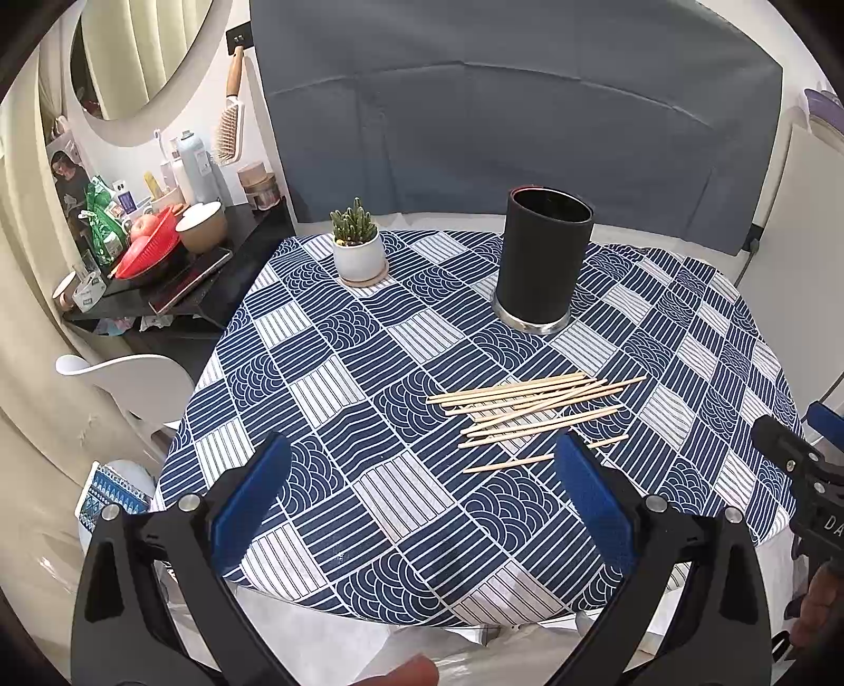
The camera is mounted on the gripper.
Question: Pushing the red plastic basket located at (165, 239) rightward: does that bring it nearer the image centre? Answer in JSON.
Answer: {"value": "yes"}

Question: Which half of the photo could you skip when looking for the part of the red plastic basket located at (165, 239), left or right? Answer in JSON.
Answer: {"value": "right"}

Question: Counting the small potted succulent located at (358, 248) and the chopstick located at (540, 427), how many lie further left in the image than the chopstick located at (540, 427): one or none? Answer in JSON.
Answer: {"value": "one"}

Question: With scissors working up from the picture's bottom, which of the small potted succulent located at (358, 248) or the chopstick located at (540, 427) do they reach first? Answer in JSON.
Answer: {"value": "the chopstick"}

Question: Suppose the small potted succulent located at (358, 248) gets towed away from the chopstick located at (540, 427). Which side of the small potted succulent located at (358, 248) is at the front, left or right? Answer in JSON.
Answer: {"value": "left"}

